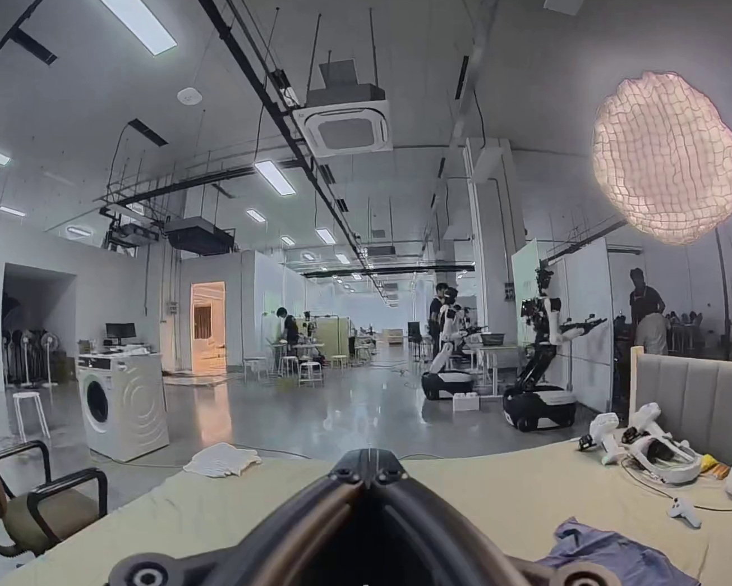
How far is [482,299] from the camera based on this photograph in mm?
6357

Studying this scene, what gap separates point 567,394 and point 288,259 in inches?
285.97

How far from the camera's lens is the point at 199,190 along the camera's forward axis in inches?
280.00

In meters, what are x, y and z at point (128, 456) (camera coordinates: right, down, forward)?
(-1.871, 1.226, 1.802)

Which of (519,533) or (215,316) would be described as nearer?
(519,533)

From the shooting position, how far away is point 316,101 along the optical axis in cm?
301.1

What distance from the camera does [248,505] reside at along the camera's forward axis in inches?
30.71

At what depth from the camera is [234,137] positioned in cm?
589.8

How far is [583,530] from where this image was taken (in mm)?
486

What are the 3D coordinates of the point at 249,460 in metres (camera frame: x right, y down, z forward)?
(-0.469, 0.658, 1.094)

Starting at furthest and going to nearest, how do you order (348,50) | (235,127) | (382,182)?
(382,182)
(235,127)
(348,50)

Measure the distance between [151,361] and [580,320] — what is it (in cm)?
429.5

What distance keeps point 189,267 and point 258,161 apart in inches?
175.81

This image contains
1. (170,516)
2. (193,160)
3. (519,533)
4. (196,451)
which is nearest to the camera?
(519,533)

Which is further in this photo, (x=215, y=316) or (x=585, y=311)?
(x=215, y=316)

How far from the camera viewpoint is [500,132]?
6.169 meters

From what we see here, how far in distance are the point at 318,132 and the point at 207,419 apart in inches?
143.40

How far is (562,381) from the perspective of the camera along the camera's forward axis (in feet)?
11.433

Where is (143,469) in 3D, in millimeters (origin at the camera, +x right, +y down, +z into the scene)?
(-1666, 1260, 1725)

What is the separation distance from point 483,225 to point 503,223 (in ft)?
1.461

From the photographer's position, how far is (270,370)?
6.829m

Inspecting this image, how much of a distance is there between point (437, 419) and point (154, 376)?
113.21 inches

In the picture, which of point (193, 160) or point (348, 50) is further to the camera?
point (193, 160)
